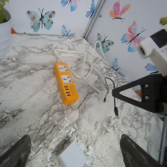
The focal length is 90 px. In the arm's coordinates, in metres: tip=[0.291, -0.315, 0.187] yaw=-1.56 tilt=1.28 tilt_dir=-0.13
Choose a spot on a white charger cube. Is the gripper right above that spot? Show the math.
White charger cube: at (71, 156)
Where the gripper would land: (42, 162)
Gap right in the image ≈ 0.058 m
Gap up in the image ≈ 0.009 m
Image right, in the arm's axes = (cos(yaw), sin(yaw)) = (cos(-1.56), sin(-1.56)) = (0.011, -1.000)
Image up, in the arm's axes = (-sin(yaw), cos(yaw)) = (1.000, 0.011)
Move = gap right * image right + gap up * image up = 0.058 * (0.011, -1.000) + 0.009 * (1.000, 0.011) = (0.010, -0.058) m
Goal = tip + move = (0.291, -0.315) + (0.010, -0.058) = (0.301, -0.373) m
Distance to move = sqrt(0.010^2 + (-0.058)^2) = 0.059 m
Lined up (within 0.02 m)? 0.059 >= 0.02, so no
